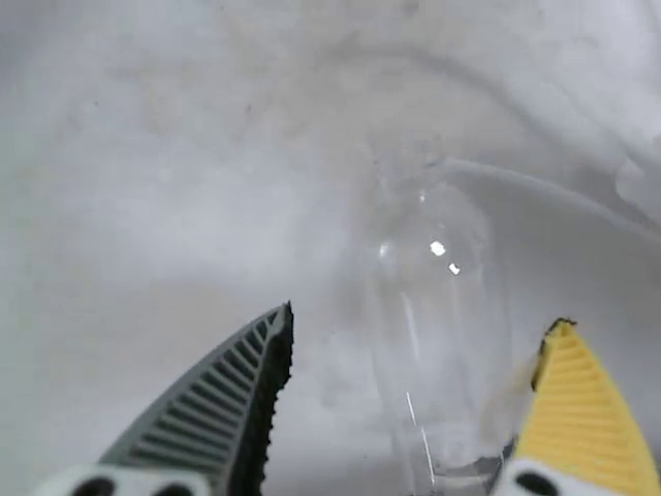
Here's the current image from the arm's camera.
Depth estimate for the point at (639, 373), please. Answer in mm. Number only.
167
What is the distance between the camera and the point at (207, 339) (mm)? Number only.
172
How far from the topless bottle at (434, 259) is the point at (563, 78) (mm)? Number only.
65
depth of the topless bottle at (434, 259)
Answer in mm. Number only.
156
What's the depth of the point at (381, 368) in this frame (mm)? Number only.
172
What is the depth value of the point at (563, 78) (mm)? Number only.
135
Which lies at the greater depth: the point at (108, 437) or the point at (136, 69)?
point at (108, 437)
